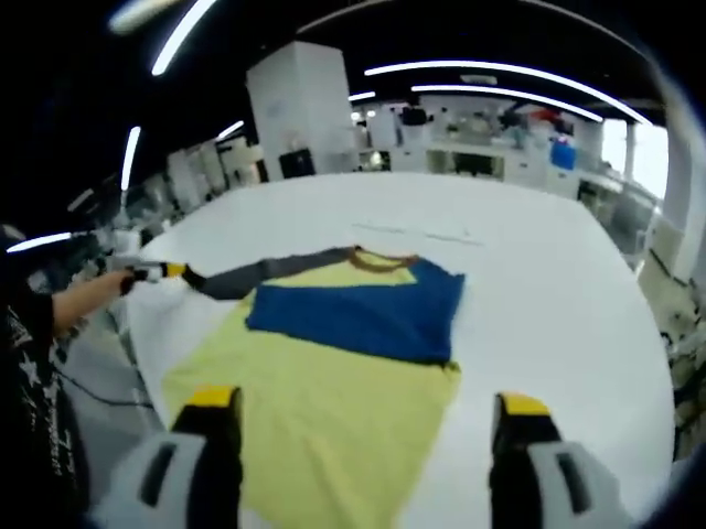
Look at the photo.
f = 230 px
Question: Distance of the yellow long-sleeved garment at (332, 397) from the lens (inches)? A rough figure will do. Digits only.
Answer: 9

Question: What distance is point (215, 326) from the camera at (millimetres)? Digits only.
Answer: 341

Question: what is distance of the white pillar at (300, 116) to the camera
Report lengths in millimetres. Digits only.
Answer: 2101

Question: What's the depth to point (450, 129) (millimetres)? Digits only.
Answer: 3991

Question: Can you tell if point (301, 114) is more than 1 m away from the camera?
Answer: yes

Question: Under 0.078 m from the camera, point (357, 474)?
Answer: no

